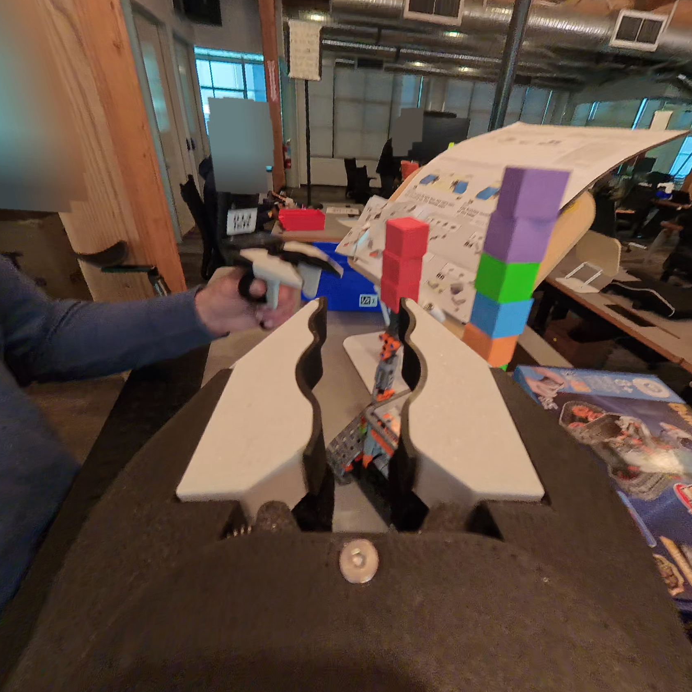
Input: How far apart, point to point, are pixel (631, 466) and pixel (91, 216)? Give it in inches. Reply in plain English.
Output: The segment joining pixel (631, 466) and pixel (91, 216) has a length of 43.0 in.
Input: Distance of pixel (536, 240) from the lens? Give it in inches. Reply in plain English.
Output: From the viewpoint of this photo, pixel (536, 240) is 7.1 in away.
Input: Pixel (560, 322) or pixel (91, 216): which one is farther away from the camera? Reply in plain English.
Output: Between pixel (560, 322) and pixel (91, 216), the greater distance from the camera belongs to pixel (560, 322).
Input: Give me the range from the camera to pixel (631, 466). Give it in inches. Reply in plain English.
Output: The scene depth at pixel (631, 466) is 14.2 in.
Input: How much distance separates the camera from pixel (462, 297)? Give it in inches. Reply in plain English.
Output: Pixel (462, 297) is at a depth of 15.8 in.
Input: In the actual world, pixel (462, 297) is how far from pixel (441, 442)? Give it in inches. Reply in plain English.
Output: The vector from pixel (462, 297) to pixel (441, 442) has a length of 14.3 in.
